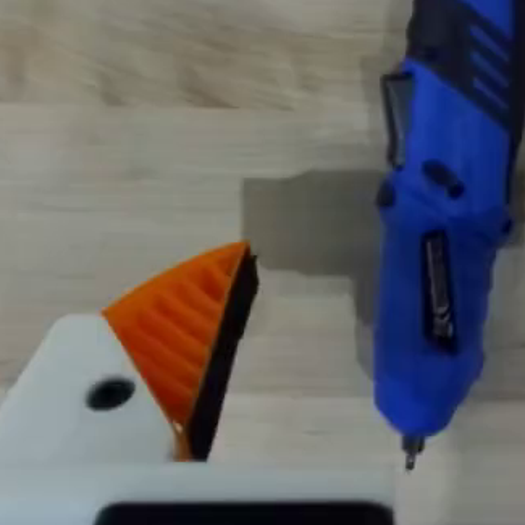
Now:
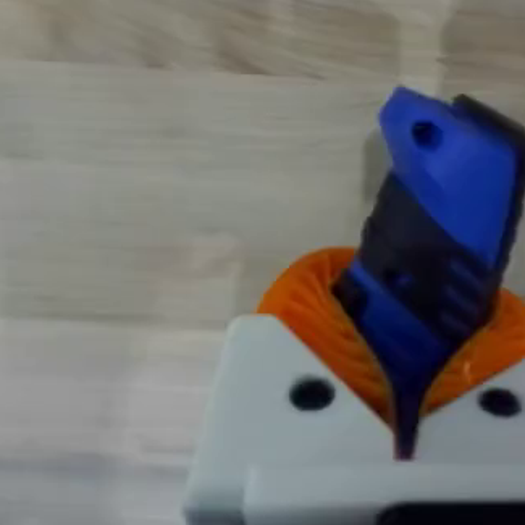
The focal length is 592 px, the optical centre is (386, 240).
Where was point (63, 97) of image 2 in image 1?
[21, 139]
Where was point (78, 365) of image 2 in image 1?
hidden
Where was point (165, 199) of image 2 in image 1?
[130, 245]
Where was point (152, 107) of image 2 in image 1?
[114, 146]
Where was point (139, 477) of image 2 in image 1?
out of view
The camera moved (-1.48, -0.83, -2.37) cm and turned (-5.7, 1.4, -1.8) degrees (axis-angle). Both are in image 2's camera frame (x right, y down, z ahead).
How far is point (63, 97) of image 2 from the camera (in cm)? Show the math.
Same point in image 1: (21, 139)
Lens distortion: small
Without the rotation = (21, 139) rotated by (5.7, -1.4, 1.8) degrees = (-4, 63)
Disparity in x = -4 - 63 = -67 px
Pixels from centre = -4 - 386 = -390 px
Depth = (focal length × move right - pixels from centre × move ahead) / disparity = (592 × (-1.48) - (-390) × (-2.37)) / (-67) = (-876.16 - 924.3) / (-67) = -1800.46 / (-67) = 26.9 cm
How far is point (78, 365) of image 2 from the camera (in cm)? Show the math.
Same point in image 1: hidden, so can't triangulate
Depth ≈ 32.3 cm
